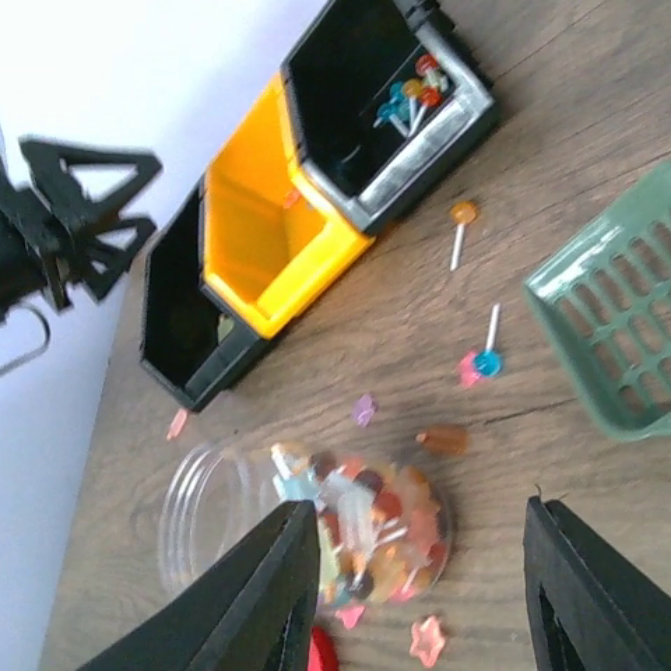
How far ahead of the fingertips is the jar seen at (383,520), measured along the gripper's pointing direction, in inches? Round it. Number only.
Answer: 5
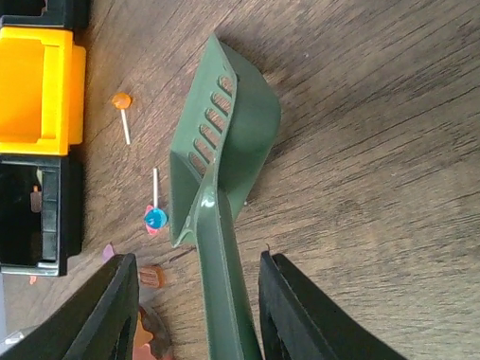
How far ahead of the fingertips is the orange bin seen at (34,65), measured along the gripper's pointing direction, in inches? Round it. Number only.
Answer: 15
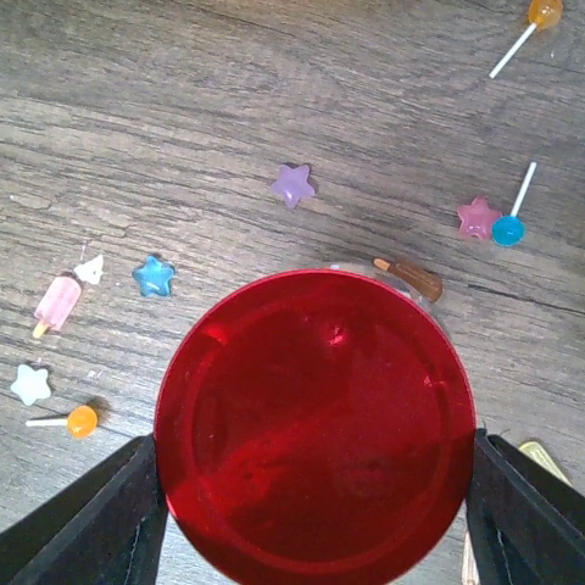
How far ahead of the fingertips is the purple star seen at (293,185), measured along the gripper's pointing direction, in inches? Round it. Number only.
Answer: 6
